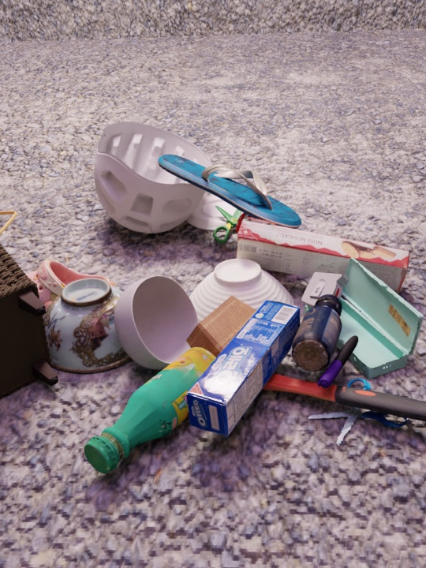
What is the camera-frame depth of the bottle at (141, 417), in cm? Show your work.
Edge pixels: (91, 465), (215, 357)
Real size across the view ~ 20.7 cm
Size in pixels = sqrt((215 - 91)**2 + (465 - 357)**2) = 164 px
Focal length ~ 720 px
Distance = focal length * real size / size in pixels = 720 * 20.7 / 164 = 90.9 cm
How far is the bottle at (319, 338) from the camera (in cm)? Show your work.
Edge pixels: (336, 296), (303, 369)
Real size across the view ~ 11.1 cm
Size in pixels = sqrt((336 - 303)**2 + (369 - 296)**2) = 80 px
Distance = focal length * real size / size in pixels = 720 * 11.1 / 80 = 99.9 cm
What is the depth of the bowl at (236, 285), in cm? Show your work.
Edge pixels: (190, 299), (280, 283)
Real size across the view ~ 14.6 cm
Size in pixels = sqrt((280 - 190)**2 + (299 - 283)**2) = 91 px
Distance = focal length * real size / size in pixels = 720 * 14.6 / 91 = 115.5 cm
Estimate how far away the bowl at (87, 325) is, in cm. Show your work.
Edge pixels: (87, 278), (87, 373)
Real size across the view ~ 14.2 cm
Size in pixels = 373 - 278 = 95 px
Distance = focal length * real size / size in pixels = 720 * 14.2 / 95 = 107.6 cm
